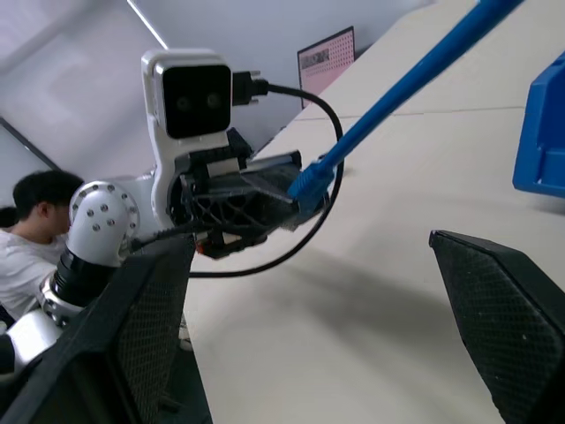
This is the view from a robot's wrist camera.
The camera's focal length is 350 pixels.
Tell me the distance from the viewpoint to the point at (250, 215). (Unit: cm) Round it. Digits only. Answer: 17
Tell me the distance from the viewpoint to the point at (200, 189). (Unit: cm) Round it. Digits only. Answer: 19
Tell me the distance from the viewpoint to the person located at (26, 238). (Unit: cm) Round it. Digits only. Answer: 99
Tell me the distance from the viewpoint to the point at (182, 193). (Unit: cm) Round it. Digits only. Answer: 21
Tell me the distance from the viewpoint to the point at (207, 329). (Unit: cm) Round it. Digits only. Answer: 39
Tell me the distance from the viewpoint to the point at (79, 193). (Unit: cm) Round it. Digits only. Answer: 27
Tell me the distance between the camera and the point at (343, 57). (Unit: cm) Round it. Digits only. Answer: 103
